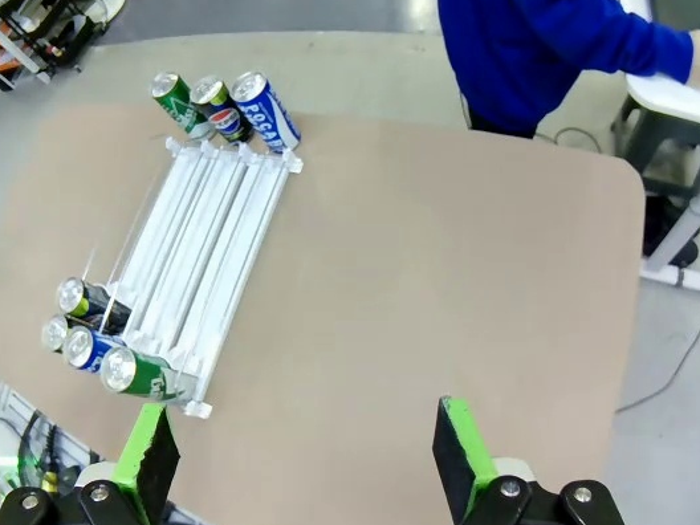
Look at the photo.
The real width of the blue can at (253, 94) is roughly 5 centimetres.
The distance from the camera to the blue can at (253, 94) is 59 centimetres.
